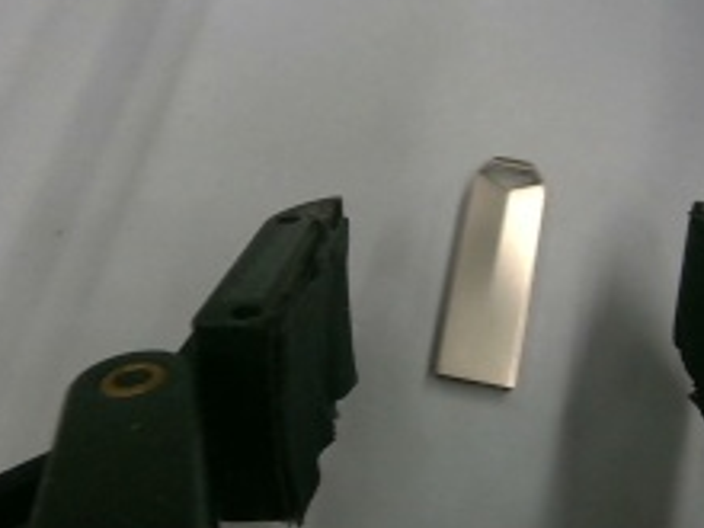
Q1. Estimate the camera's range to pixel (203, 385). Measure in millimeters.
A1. approximately 72mm

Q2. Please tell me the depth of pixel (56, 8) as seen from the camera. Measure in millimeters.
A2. approximately 141mm

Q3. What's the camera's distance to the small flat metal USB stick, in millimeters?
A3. approximately 114mm

